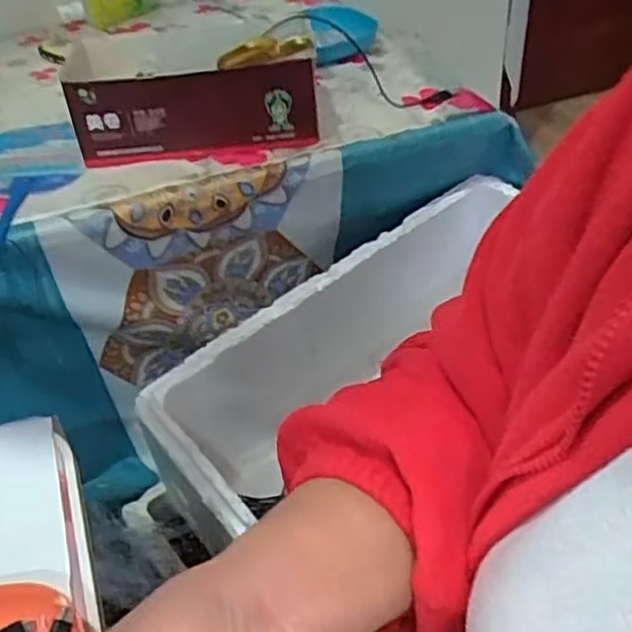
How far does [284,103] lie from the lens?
2.478ft

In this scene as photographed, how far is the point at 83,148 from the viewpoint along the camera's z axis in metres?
0.770

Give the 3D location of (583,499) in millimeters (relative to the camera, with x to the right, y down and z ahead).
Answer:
(87, 60, 244)

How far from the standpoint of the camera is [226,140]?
797 millimetres

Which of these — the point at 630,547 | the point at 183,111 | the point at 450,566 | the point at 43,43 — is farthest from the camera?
the point at 43,43

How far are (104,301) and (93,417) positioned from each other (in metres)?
0.183

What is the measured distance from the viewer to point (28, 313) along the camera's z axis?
2.497ft

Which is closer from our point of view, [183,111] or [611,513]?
[611,513]

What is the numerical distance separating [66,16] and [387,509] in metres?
0.979

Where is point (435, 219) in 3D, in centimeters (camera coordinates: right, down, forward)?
(14.0, -11.3, 87.4)

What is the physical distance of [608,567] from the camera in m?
0.233

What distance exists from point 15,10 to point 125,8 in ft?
0.500

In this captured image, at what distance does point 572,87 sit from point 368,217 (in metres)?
1.316

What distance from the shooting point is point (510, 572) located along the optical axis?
27.1 centimetres

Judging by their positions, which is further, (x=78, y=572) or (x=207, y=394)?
(x=207, y=394)

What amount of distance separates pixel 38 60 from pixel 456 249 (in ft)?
1.992

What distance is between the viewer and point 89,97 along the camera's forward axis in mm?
720

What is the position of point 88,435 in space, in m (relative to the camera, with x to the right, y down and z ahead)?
(-0.277, 0.146, 0.893)

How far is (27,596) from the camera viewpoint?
0.404m

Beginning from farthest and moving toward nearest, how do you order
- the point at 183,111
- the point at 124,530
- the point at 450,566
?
1. the point at 124,530
2. the point at 183,111
3. the point at 450,566

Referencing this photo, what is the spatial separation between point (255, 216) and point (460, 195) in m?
0.261

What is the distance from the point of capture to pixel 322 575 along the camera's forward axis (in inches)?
11.35
